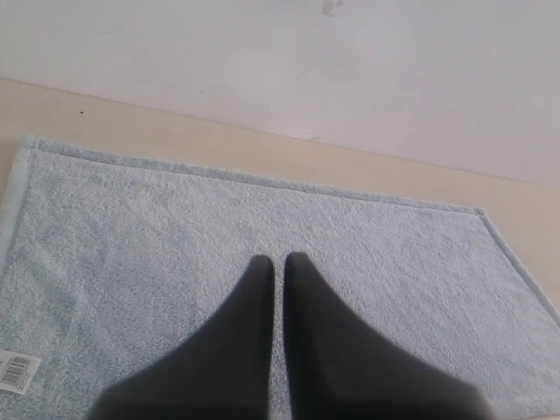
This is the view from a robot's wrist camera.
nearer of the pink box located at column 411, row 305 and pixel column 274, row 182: No pink box in this image.
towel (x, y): column 175, row 255
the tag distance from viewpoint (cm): 33.7
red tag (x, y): Not in this picture.
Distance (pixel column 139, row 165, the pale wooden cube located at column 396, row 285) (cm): Not visible.
